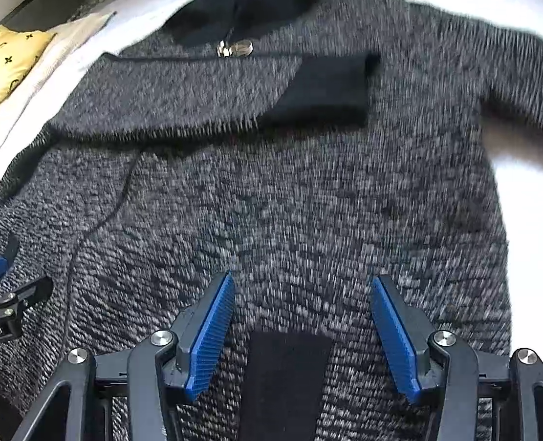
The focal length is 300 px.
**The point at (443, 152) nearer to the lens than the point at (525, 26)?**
yes

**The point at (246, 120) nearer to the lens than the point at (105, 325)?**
no

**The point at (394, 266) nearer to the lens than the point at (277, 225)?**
yes

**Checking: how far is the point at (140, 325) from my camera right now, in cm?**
14.7

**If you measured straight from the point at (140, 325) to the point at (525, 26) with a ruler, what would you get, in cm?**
43.6

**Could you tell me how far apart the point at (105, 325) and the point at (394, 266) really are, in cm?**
16.2

